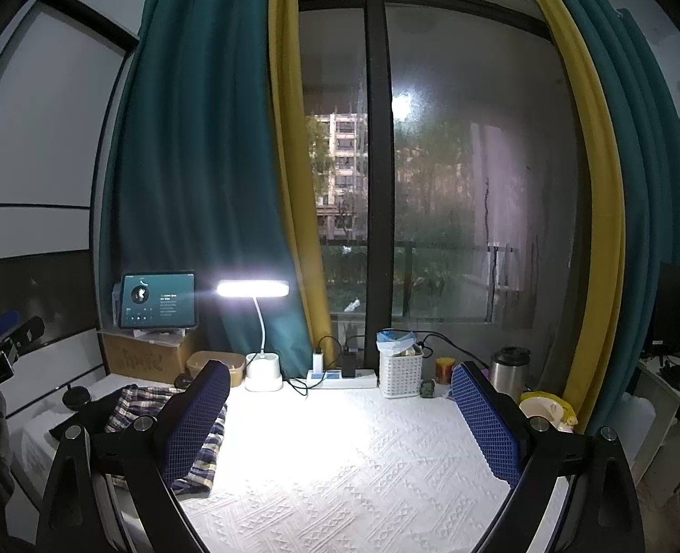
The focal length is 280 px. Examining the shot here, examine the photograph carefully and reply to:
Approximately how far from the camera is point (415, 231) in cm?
71.7

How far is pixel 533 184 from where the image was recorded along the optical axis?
0.67 meters

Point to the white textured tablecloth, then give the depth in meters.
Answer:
[343, 466], 0.396 meters

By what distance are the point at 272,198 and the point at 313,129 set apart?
0.30m

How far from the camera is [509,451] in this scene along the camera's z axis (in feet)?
0.20

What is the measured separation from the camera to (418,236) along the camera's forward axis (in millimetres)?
718

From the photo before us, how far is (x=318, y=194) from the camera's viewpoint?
2.477ft

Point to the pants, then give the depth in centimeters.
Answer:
(137, 402), 41.8 centimeters

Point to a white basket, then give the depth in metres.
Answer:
(400, 375), 0.594 metres

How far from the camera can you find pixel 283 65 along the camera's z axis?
544 millimetres

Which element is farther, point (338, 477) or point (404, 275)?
point (404, 275)

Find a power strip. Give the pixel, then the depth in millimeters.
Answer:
(343,377), 677 millimeters

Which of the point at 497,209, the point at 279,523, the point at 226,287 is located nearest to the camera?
the point at 279,523

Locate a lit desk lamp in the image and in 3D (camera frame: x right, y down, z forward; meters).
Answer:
(252, 290), at (-0.182, 0.028, 0.571)

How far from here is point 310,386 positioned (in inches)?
25.82

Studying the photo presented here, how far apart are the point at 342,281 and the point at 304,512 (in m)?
0.58

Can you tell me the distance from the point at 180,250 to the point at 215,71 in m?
0.53

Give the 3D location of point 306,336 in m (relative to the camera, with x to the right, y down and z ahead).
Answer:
(-0.082, 0.147, 0.680)

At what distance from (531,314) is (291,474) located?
0.77 meters

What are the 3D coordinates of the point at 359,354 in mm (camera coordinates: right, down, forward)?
(49, 195, 688)

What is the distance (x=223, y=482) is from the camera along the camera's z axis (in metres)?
0.34

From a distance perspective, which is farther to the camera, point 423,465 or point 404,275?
point 404,275
